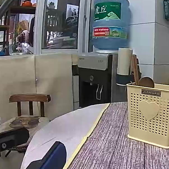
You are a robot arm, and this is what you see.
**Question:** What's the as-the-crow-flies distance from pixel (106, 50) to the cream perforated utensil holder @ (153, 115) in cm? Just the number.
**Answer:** 84.9

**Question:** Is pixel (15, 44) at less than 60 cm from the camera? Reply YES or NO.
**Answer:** NO

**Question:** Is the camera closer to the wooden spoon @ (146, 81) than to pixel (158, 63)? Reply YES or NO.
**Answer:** YES

